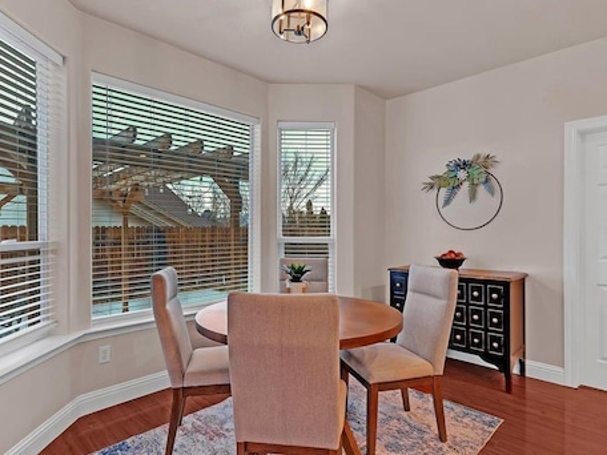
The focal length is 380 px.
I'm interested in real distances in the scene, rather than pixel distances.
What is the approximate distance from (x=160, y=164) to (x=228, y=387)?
187 cm

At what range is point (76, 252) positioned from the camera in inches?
101

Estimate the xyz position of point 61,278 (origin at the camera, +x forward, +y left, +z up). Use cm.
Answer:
(248, 158, -34)

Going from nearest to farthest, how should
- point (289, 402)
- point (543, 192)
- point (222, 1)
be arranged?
1. point (289, 402)
2. point (222, 1)
3. point (543, 192)

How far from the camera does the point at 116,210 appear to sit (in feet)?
9.28

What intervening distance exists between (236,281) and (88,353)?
139cm

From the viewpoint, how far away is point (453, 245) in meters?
3.74

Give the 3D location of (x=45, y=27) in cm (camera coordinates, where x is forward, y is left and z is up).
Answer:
(224, 152, 118)

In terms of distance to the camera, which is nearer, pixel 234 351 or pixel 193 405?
pixel 234 351

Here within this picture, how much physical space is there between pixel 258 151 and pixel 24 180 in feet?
6.55

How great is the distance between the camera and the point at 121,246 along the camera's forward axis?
2857mm

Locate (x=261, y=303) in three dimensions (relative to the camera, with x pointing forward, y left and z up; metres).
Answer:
(1.51, 0.17, -0.30)

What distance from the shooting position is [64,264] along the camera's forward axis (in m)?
2.48

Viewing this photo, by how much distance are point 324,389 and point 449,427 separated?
133cm

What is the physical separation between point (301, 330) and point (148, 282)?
1934mm

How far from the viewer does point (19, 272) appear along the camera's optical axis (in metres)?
2.21

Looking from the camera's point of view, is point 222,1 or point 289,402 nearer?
point 289,402

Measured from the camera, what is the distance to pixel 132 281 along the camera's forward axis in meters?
2.92

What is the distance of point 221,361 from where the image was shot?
7.02 ft

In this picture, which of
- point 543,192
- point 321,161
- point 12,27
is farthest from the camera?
point 321,161

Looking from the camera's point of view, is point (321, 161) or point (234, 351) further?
point (321, 161)

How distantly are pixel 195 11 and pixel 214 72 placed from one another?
2.76 ft

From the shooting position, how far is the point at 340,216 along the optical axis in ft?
12.7
